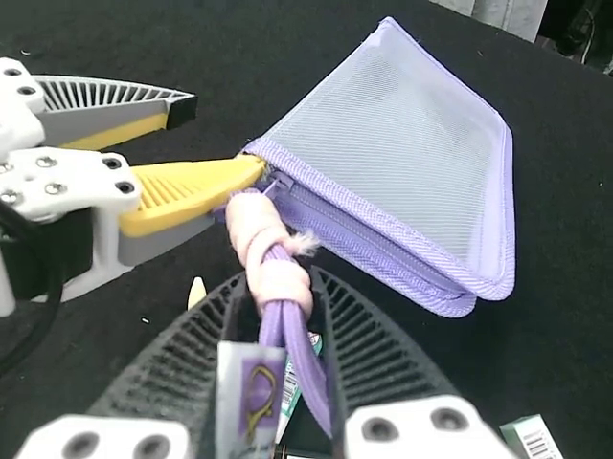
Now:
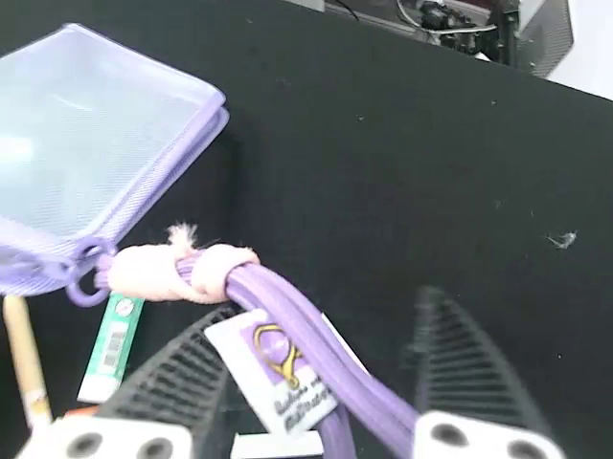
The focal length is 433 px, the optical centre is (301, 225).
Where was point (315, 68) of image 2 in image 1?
[568, 148]
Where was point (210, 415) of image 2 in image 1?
on the gripper
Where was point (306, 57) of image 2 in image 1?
[558, 134]
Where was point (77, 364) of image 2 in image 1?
hidden
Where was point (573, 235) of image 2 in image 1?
out of view
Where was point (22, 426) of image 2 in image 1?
hidden
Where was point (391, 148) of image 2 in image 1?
out of view
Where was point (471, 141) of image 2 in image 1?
out of view
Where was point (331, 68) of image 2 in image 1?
[588, 152]
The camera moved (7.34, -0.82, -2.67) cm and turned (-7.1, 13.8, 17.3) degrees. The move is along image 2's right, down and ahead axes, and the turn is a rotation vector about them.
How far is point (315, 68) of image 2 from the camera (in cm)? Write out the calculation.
Same point in image 1: (568, 148)
Lens distortion: small
Without the rotation = (568, 148) rotated by (7.1, -13.8, -17.3) degrees = (410, 45)
Shift in x = 410 − 315 = 95 px
Pixels from centre = 410 − 301 = 109 px
Depth = (focal length × move right − pixels from centre × move ahead) / shift = (433 × 7.34 − 109 × (-2.67)) / 95 = (3178.22 − (-291.03)) / 95 = 3469.25 / 95 = 36.5 cm
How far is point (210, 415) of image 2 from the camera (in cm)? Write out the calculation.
Same point in image 1: it moves with the camera, so can't triangulate
Depth ≈ 8.4 cm
